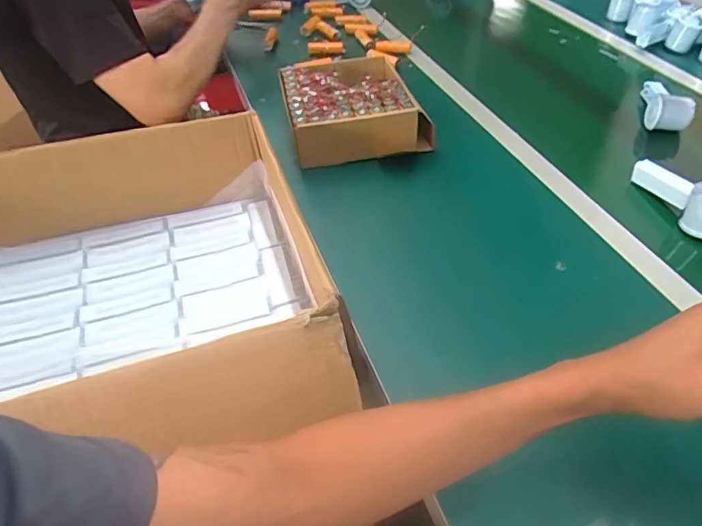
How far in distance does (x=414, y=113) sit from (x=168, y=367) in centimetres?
49.3

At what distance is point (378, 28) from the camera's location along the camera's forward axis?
1106 millimetres

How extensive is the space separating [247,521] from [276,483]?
2.8cm

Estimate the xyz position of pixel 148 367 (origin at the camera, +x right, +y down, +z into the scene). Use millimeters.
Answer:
(-158, 82, 408)

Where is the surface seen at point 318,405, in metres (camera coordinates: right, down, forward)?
(-0.028, 0.126, 0.446)

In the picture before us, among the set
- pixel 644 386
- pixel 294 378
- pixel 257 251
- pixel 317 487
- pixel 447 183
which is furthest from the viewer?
pixel 447 183

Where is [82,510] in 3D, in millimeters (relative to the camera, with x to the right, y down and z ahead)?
(-126, 116, 247)

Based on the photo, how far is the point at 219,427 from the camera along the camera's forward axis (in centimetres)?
42.9

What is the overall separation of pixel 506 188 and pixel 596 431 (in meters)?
0.474

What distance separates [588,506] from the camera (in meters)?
0.438

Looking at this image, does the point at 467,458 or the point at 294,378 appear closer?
the point at 467,458

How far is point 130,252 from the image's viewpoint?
68.5 centimetres

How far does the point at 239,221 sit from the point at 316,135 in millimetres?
164

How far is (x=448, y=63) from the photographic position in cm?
145.3

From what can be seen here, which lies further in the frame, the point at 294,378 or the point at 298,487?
the point at 294,378

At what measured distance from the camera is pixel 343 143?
74.0 centimetres

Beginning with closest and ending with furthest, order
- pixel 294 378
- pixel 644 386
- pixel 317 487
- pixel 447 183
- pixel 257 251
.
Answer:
pixel 644 386
pixel 317 487
pixel 294 378
pixel 257 251
pixel 447 183

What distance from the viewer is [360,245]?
2.777ft

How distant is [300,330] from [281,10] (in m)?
0.988

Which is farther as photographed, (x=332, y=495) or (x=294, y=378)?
(x=294, y=378)

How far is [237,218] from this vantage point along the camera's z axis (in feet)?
2.376

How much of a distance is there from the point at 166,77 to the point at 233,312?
0.391 m

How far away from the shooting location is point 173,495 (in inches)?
11.65
